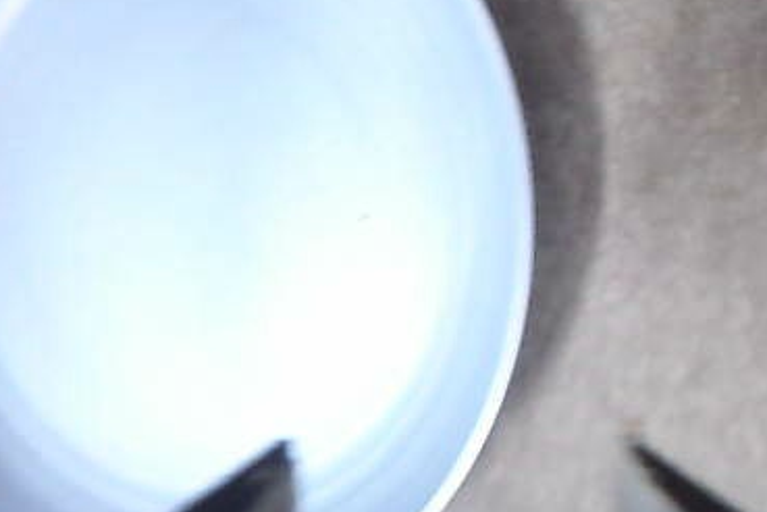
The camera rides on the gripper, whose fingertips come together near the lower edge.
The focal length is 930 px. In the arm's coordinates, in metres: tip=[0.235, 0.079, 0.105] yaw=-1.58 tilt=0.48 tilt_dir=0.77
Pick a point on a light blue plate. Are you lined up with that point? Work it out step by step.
Light blue plate: pixel (171, 182)
Spot straight below the gripper: (603, 399)
Offset right in the picture ~ -0.113 m
Offset up in the picture ~ 0.050 m
Picture right, in the arm's axes = (cos(yaw), sin(yaw)) = (cos(-1.58), sin(-1.58)) = (-0.009, -1.000)
Picture up, in the arm's axes = (-sin(yaw), cos(yaw)) = (1.000, -0.009)
Move = offset right * picture right + offset up * picture up = -0.113 * (-0.009, -1.000) + 0.050 * (1.000, -0.009) = (0.051, 0.113) m
Goal = tip + move = (0.235, 0.079) + (0.051, 0.113) = (0.286, 0.192) m
Distance to move = sqrt(0.051**2 + 0.113**2) = 0.124 m
Lined up (within 0.02 m)? 0.124 >= 0.02, so no
